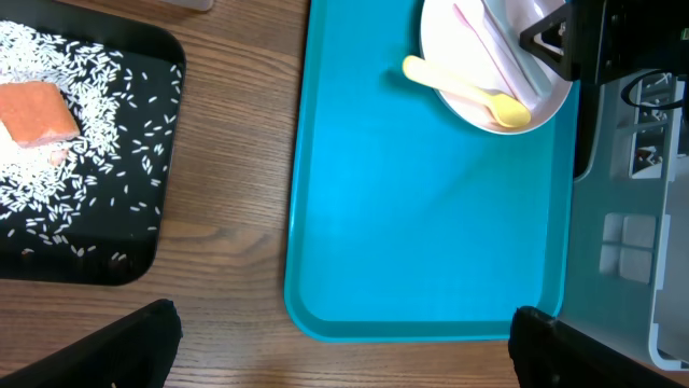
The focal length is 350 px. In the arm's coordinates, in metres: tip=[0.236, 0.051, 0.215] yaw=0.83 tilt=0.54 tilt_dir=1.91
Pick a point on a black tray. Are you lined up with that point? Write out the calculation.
Black tray: pixel (111, 227)
Spot straight below the gripper: (276, 235)
Error right in the image ≈ -0.128 m
Error up in the image ≈ 0.009 m
Image right, in the arm's axes = (cos(yaw), sin(yaw)) = (cos(0.83), sin(0.83)) = (0.675, 0.738)
Image up, in the arm's axes = (-sin(yaw), cos(yaw)) = (-0.738, 0.675)
Move = error right × image right + error up × image up = -0.128 × (0.675, 0.738) + 0.009 × (-0.738, 0.675) = (-0.093, -0.088) m
New position = tip + move = (0.236, 0.051) + (-0.093, -0.088) = (0.143, -0.037) m
Distance to move = √((-0.093)² + (-0.088)²) = 0.128 m
Lined up (within 0.02 m)? 0.128 ≥ 0.02, so no
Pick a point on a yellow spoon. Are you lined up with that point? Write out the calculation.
Yellow spoon: pixel (424, 71)
Spot straight below the gripper: (276, 235)
Error right in the image ≈ 0.123 m
Error up in the image ≈ 0.145 m
Image right, in the arm's axes = (cos(yaw), sin(yaw)) = (cos(0.83), sin(0.83)) = (0.675, 0.738)
Image up, in the arm's axes = (-sin(yaw), cos(yaw)) = (-0.738, 0.675)
Move = error right × image right + error up × image up = 0.123 × (0.675, 0.738) + 0.145 × (-0.738, 0.675) = (-0.024, 0.189) m
New position = tip + move = (0.236, 0.051) + (-0.024, 0.189) = (0.212, 0.240) m
Distance to move = √((-0.024)² + 0.189²) = 0.191 m
Lined up (within 0.02 m)? 0.191 ≥ 0.02, so no
